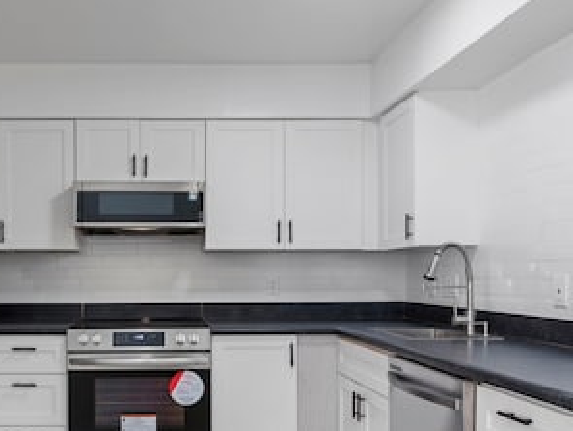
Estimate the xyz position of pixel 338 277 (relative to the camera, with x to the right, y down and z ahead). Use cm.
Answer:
(31, 40, 465)

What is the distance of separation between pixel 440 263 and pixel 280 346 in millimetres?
987

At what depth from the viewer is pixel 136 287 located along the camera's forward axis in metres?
4.38

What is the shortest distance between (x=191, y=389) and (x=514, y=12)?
229 centimetres

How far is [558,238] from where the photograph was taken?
3.02 m

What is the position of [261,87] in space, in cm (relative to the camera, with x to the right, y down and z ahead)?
(-16, -74, 432)

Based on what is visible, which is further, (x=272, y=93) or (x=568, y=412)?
(x=272, y=93)

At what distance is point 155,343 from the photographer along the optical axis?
3.77 m

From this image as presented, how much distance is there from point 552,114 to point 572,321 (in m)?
0.81

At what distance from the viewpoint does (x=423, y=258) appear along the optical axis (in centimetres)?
446

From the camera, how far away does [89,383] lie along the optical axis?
3665 millimetres

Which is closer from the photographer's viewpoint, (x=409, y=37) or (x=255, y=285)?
(x=409, y=37)

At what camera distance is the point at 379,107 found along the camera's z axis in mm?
4275

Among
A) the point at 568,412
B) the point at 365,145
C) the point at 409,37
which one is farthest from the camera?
the point at 365,145

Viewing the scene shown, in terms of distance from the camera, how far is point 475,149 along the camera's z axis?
380 centimetres

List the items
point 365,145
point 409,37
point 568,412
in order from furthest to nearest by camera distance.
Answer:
point 365,145 > point 409,37 > point 568,412

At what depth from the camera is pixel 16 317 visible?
4.21 m

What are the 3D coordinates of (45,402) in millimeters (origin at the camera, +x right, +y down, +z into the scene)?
(-1296, 1010, 3664)

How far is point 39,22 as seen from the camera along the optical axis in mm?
3370

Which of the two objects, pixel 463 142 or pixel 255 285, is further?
pixel 255 285

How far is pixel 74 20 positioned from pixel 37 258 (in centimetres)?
159

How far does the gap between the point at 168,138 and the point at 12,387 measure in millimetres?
1681

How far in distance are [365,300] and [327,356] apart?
2.59 ft
